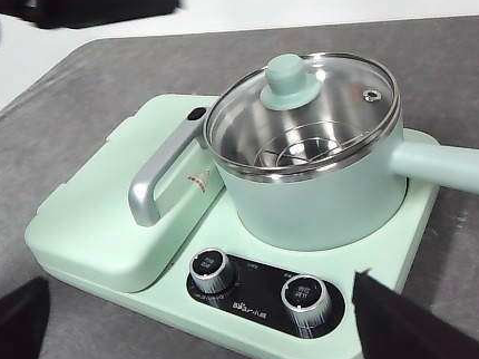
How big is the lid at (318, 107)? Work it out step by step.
Actual size: about 15.2 cm
Edges: (210, 143), (395, 83)
Size in pixels = sqrt((395 - 210)^2 + (143 - 83)^2) = 194 px
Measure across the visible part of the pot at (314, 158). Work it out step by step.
Actual size: about 16.6 cm
Edges: (326, 54), (326, 248)
Size in pixels = 248 - 54 = 194 px
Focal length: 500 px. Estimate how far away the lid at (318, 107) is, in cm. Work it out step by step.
Distance from the camera = focal length * actual size / size in pixels = 500 * 15.2 / 194 = 39.2 cm
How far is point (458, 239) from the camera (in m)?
0.44
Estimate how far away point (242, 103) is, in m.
0.44
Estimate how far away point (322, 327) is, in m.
0.35
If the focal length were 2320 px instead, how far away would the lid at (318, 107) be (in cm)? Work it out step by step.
Distance from the camera = focal length * actual size / size in pixels = 2320 * 15.2 / 194 = 181.8 cm
